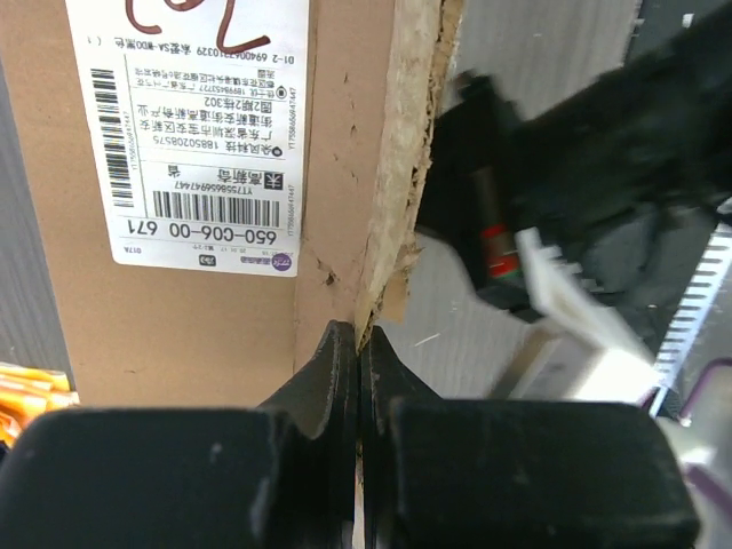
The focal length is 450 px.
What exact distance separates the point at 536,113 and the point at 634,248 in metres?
0.135

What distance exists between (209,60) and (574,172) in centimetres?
12.8

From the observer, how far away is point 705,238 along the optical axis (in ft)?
1.117

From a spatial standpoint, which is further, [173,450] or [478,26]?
[478,26]

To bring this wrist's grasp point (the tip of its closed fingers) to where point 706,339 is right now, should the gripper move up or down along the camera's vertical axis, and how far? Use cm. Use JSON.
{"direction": "down", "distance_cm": 3.6}

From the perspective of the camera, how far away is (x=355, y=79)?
0.115 meters

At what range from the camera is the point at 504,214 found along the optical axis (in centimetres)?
16.5

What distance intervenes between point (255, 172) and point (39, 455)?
109mm

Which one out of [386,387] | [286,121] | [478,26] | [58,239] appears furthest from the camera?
[478,26]

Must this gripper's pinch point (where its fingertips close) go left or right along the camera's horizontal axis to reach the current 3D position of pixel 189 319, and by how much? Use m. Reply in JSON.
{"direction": "left", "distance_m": 0.059}

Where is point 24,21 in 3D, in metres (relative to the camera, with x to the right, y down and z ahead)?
(-0.089, -0.067, 0.116)

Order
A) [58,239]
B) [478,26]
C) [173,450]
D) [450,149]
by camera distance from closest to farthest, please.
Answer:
[173,450] < [58,239] < [450,149] < [478,26]

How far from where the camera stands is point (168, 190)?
0.443ft

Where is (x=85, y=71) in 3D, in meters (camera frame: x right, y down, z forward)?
(-0.076, -0.055, 0.120)

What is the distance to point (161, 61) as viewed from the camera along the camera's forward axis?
0.119 meters

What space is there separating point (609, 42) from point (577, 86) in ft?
0.098

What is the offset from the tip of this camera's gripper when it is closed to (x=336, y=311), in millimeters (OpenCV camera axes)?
(-6, -7, -4)

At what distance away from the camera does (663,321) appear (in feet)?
1.233

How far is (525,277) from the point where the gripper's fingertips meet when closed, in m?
0.064

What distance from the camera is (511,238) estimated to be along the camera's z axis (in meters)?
0.160

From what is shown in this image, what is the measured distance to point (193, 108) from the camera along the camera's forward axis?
0.124m

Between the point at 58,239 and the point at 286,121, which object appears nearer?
the point at 286,121

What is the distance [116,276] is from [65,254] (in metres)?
0.017

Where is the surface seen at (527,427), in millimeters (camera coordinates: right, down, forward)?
(12, 11, 33)

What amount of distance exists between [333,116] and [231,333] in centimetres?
8.4

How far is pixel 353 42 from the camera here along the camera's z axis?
11.2cm

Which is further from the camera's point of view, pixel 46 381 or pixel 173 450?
pixel 46 381
